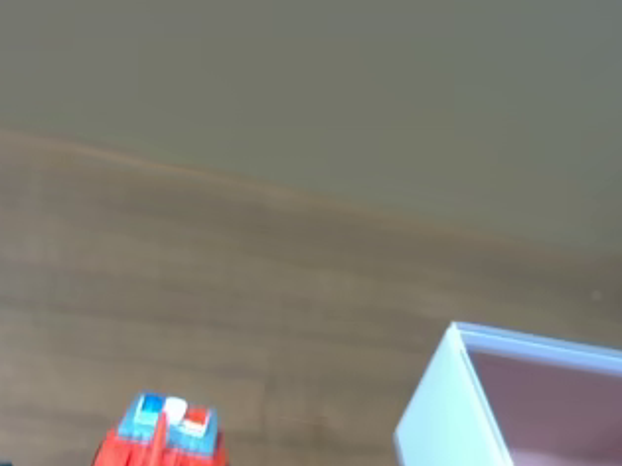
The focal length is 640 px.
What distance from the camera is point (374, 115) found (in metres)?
0.626

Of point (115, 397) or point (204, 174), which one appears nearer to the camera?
point (115, 397)

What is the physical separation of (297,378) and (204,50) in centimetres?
31.5

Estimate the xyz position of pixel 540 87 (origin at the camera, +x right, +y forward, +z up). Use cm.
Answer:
(22.3, 62.5, 14.1)

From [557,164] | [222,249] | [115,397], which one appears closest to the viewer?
[115,397]

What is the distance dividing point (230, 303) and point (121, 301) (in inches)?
2.99

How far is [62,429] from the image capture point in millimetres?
335

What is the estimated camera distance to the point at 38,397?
34.8 centimetres

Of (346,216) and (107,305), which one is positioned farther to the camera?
(346,216)

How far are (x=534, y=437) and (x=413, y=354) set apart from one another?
0.107m

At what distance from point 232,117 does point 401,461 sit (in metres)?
0.365

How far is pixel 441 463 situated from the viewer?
1.089 ft

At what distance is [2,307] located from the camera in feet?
1.315

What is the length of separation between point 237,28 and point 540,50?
28.1 centimetres

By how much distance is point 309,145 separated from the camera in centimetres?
63.6

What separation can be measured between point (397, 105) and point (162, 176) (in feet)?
0.762

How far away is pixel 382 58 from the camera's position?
59.7 cm

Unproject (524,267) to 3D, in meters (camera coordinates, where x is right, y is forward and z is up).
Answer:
(0.218, 0.647, -0.035)

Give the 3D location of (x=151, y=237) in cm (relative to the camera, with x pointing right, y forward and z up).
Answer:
(-12.5, 51.0, -0.4)

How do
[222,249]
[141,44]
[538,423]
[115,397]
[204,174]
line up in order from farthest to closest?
1. [204,174]
2. [141,44]
3. [222,249]
4. [538,423]
5. [115,397]

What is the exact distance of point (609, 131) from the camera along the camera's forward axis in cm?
65.6

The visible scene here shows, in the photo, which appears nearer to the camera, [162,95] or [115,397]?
[115,397]

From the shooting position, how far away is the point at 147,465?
255mm
